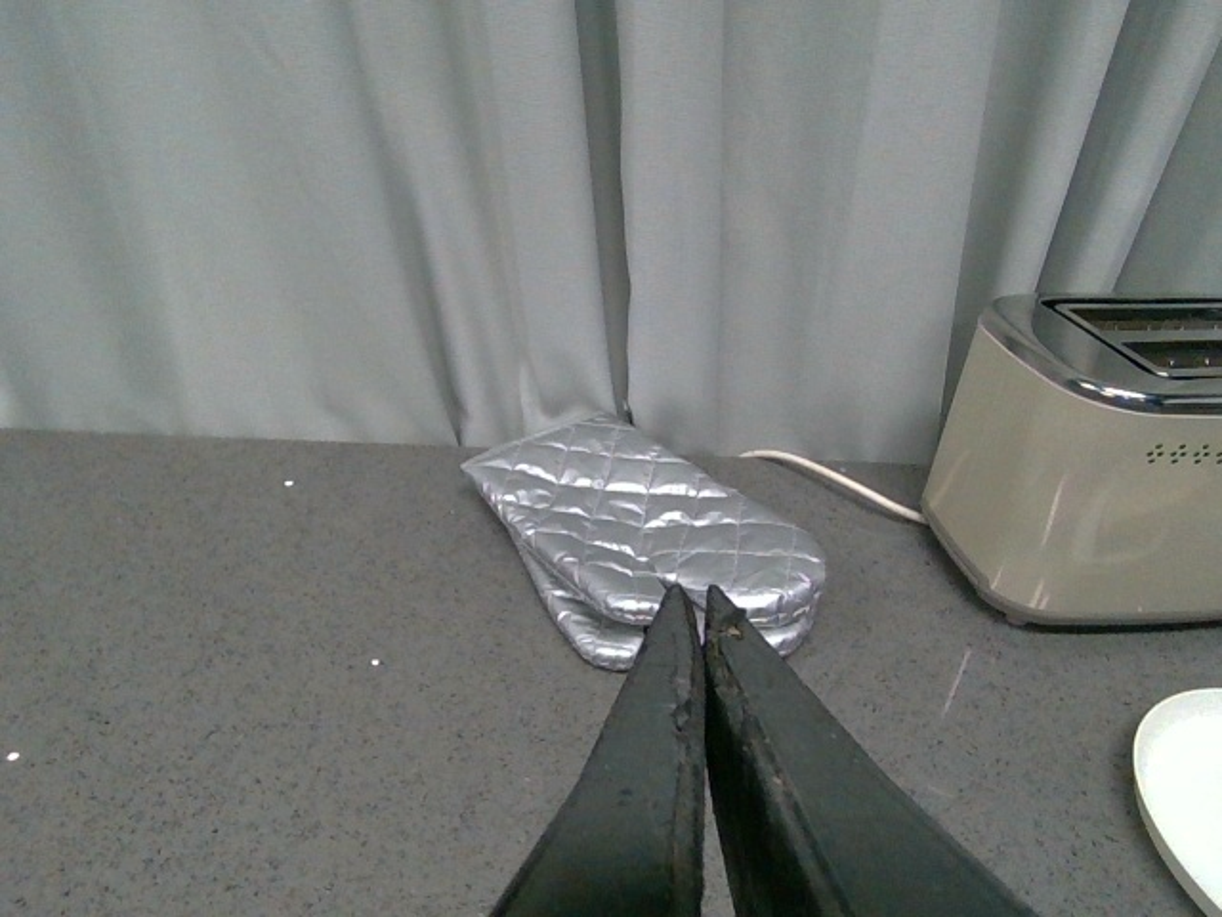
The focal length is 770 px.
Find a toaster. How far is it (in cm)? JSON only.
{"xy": [1072, 497], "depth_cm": 44.6}
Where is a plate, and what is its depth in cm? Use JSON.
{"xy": [1177, 746], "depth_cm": 41.4}
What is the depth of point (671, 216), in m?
0.552
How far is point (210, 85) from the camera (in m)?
0.528
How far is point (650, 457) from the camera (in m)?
0.596
